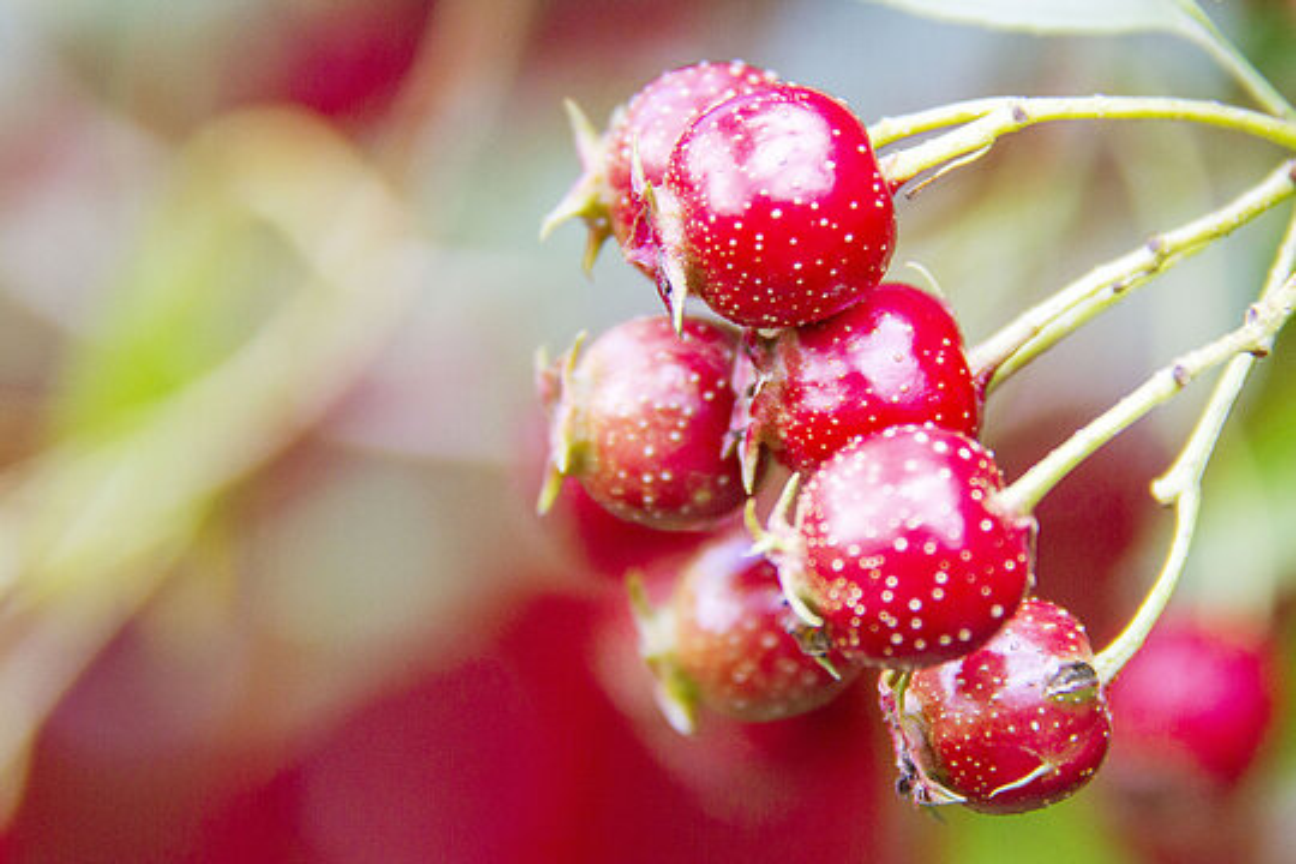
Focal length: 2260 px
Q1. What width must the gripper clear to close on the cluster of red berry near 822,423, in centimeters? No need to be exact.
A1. I'd put it at 2cm.

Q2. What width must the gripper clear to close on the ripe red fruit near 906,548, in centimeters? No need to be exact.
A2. I'd put it at 1cm.

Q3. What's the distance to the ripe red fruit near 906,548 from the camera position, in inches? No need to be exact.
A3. Looks like 4in.

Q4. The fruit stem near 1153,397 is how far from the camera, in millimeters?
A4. That's 95mm.

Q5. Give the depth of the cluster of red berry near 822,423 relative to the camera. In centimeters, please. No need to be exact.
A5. Depth: 10cm.

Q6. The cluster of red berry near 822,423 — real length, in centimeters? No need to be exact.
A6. Roughly 3cm.

